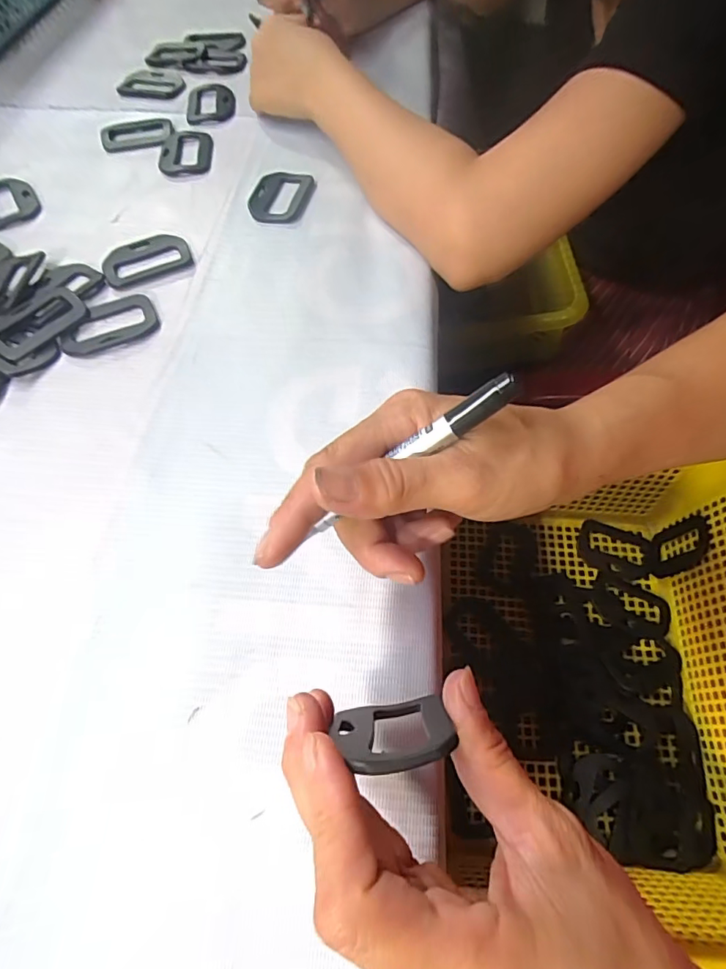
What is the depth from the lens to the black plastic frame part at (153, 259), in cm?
36.3
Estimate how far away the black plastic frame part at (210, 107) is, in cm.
46.7
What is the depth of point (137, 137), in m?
0.445
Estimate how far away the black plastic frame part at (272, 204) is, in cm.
39.7
